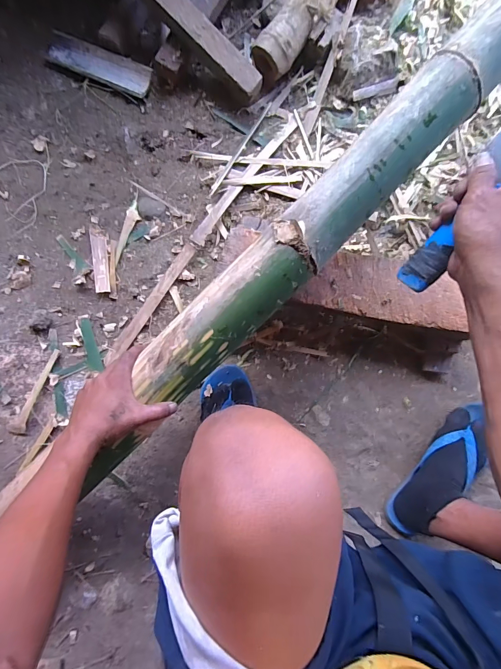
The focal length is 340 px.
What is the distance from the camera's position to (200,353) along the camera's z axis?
471mm

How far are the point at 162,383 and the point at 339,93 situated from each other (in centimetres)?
71.5

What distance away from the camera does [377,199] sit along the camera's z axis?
0.472 metres

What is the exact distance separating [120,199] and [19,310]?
0.994 ft

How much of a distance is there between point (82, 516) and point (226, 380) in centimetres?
35.9

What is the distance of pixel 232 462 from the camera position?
209mm

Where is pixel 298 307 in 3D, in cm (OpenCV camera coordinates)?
(9.6, -5.3, 67.5)

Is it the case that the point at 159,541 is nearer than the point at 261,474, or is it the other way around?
the point at 261,474

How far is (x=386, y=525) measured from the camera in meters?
0.623

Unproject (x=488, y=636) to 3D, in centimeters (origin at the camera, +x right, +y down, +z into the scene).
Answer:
(23.7, 30.0, 33.8)

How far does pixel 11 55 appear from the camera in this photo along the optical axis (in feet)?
2.552

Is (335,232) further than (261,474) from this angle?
Yes

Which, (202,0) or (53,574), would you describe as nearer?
(53,574)

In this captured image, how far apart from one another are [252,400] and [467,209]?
1.486 ft

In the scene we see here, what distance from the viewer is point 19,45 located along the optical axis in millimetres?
777

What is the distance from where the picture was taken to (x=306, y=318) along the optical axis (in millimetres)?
665

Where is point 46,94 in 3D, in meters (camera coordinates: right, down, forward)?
(-0.454, -0.533, 0.754)

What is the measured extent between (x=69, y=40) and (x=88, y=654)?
48.58 inches

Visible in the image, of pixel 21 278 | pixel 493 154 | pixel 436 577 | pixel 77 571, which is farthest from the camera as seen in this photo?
pixel 21 278

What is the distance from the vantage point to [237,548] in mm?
193

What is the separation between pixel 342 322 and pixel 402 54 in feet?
2.063

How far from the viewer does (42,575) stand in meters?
0.278

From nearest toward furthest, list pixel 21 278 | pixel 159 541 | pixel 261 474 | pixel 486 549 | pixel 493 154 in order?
pixel 261 474 → pixel 159 541 → pixel 493 154 → pixel 486 549 → pixel 21 278
